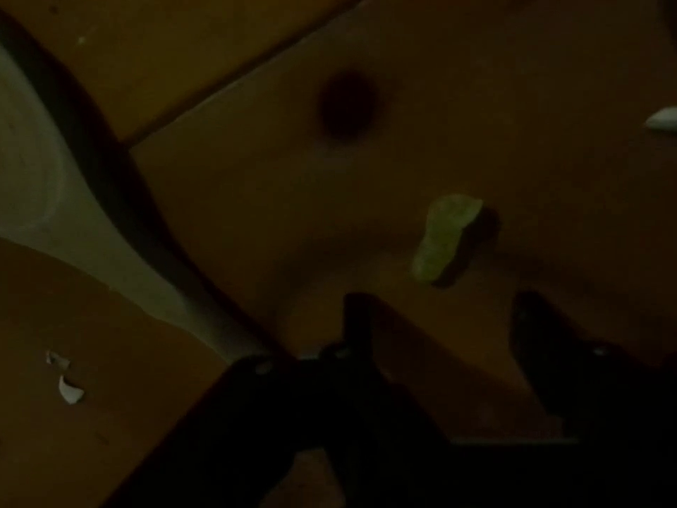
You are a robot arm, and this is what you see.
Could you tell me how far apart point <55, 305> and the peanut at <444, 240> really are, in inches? I get 5 in.
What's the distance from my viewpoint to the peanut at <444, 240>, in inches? Looks like 6 in.
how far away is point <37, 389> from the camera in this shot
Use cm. 19 cm, roughly.
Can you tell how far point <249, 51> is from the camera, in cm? About 13 cm from the camera.
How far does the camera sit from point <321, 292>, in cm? Maybe 17 cm.
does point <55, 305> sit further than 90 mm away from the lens yes
